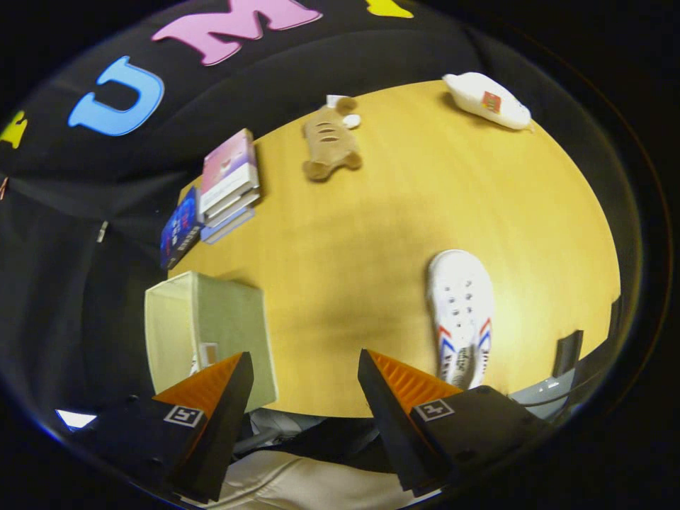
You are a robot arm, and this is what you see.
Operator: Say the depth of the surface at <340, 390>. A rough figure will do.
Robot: about 32 centimetres
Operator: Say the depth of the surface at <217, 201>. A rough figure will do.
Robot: about 44 centimetres
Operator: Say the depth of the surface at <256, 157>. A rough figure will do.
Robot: about 58 centimetres
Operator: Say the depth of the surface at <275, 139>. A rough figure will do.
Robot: about 58 centimetres
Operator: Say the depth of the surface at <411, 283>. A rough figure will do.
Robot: about 34 centimetres
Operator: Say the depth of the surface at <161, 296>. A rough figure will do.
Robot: about 37 centimetres
